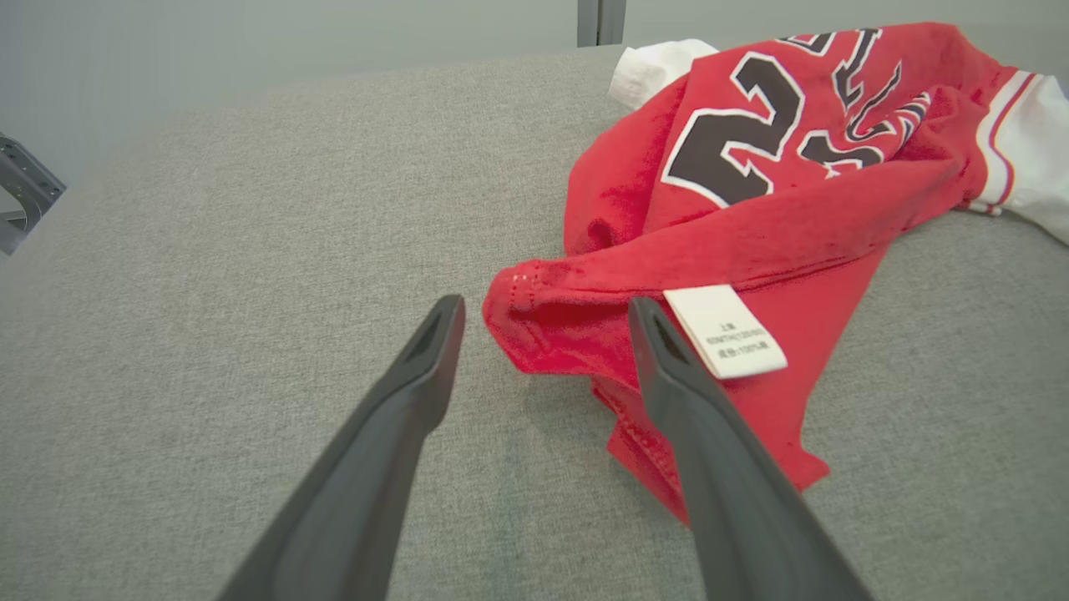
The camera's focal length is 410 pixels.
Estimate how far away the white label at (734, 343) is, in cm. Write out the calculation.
True size ~ 3.2 cm
Endpoints: (700, 287), (754, 375)
Size in the image = sqrt((754 - 700)**2 + (375 - 287)**2) = 103 px
Depth = focal length * true size / size in the image = 410 * 3.2 / 103 = 12.7 cm
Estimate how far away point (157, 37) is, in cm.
56.5
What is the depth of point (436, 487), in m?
0.15
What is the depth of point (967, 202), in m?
0.21
